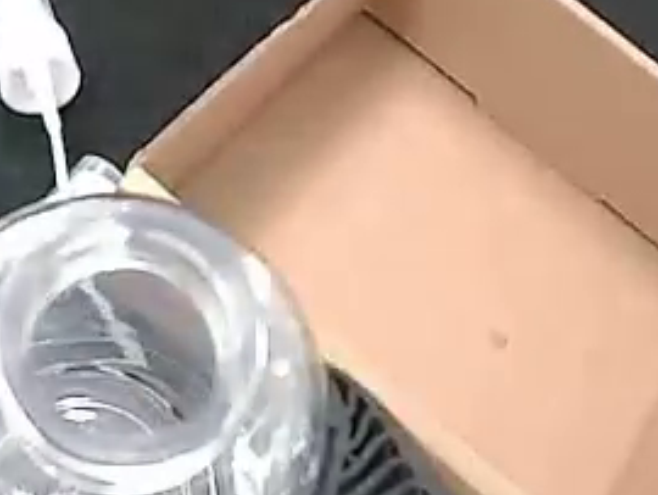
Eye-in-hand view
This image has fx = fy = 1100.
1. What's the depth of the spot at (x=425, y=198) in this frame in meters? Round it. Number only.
0.35
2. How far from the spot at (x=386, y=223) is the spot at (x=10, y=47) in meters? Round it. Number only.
0.12
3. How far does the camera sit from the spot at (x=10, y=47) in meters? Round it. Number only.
0.30
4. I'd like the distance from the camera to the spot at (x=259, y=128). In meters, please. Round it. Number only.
0.34
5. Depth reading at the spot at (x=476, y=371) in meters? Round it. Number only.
0.33
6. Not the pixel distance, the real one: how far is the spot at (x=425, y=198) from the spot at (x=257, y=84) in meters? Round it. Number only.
0.07
